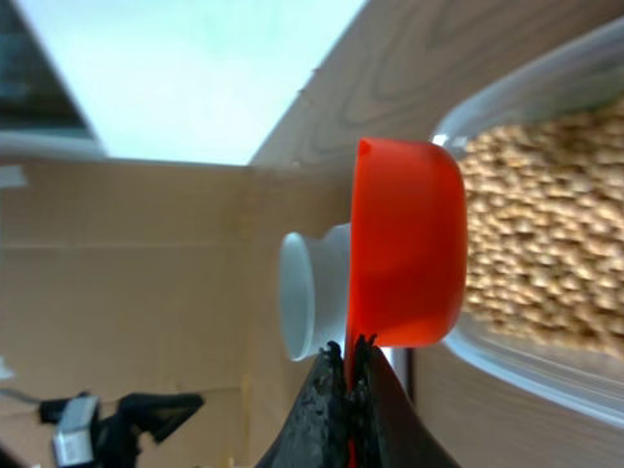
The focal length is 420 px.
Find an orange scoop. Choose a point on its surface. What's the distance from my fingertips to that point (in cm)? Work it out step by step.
Where the fingertips would meet: pixel (337, 386), depth ~ 9.5 cm
Orange scoop: pixel (410, 199), depth ~ 10.5 cm
Forward = object depth - fingertip depth = 10.5 - 9.5 = 1.0 cm
Right of the fingertips ~ 1.8 cm
Down from the fingertips ~ -4.3 cm
Distance = sqrt(forward**2 + right**2 + down**2) = sqrt(1.0**2 + 1.8**2 + (-4.3)**2) = 4.8 cm
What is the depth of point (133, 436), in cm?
44.1
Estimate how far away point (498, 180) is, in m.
0.187
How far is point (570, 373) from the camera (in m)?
0.146
